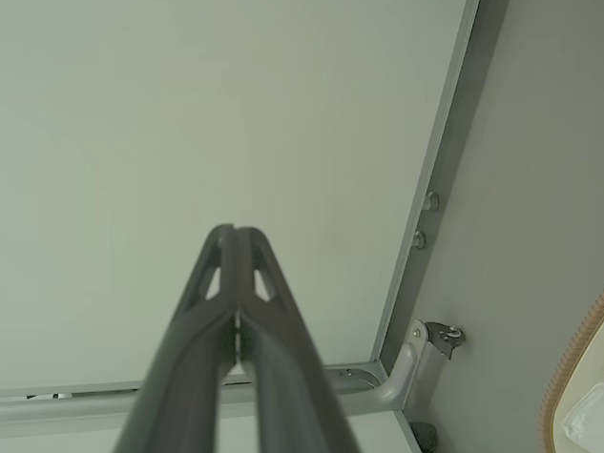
Report the depth value at the point at (x=82, y=293). (Unit: m) 0.804 m
The point at (x=154, y=271) to the point at (x=105, y=70), how far (m)? 0.358 m
Compared with the point at (x=56, y=433), is the point at (x=105, y=70) farther from the camera? True or false? false
Check: the point at (x=28, y=83) nearer than 1 m to camera? True or false? true
